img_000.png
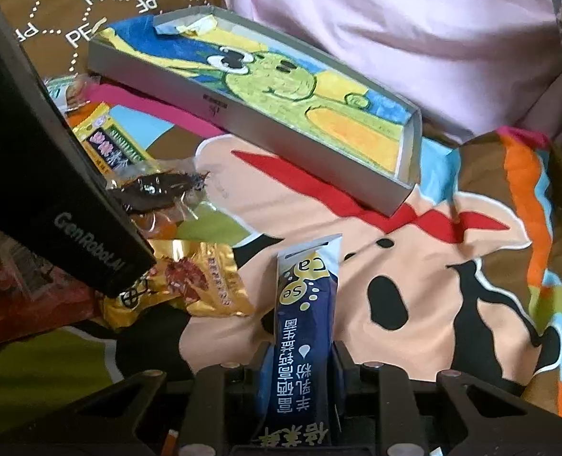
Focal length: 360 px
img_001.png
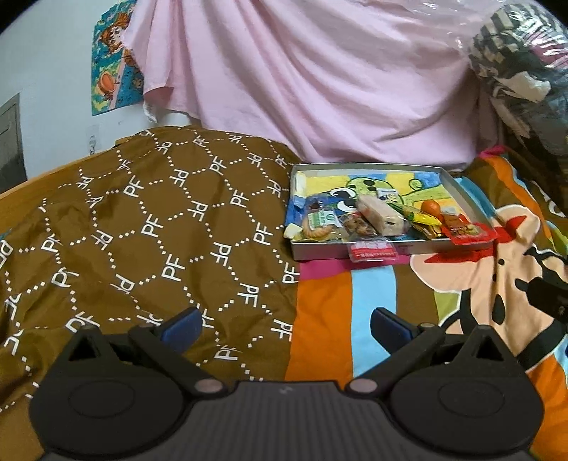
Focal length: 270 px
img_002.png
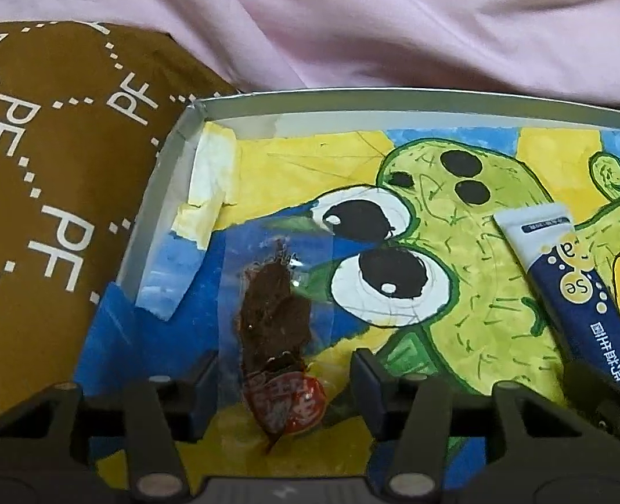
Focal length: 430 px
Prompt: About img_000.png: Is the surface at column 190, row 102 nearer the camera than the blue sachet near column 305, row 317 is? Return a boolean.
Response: False

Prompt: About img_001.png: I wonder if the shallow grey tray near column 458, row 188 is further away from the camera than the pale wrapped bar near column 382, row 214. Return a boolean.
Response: True

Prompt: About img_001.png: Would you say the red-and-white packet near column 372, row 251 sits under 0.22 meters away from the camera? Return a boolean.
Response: False

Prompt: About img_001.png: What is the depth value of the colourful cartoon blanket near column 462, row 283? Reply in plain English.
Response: Around 0.339 meters.

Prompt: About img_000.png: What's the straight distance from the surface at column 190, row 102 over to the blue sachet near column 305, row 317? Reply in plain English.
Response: Just about 0.236 meters.

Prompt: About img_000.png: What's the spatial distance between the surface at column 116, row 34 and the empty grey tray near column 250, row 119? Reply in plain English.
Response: approx 0.206 meters

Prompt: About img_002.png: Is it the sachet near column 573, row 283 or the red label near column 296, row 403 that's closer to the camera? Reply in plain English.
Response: The red label is closest.

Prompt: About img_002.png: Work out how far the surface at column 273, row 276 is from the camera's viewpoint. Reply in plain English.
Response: 0.169 meters from the camera.

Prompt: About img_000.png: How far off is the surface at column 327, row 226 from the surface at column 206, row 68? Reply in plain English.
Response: They're about 0.248 meters apart.

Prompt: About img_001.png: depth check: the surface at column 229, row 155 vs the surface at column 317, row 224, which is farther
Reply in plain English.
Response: I'd go with the surface at column 229, row 155.

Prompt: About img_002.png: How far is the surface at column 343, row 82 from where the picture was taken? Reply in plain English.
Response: Depth: 0.275 meters.

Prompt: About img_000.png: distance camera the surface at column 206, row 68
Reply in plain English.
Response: 0.387 meters or so.

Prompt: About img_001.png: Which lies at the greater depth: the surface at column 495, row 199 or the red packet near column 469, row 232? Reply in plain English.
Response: The surface at column 495, row 199 lies farther out.

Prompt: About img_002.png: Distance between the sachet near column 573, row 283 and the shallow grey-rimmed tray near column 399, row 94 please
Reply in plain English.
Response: Approximately 0.149 meters.

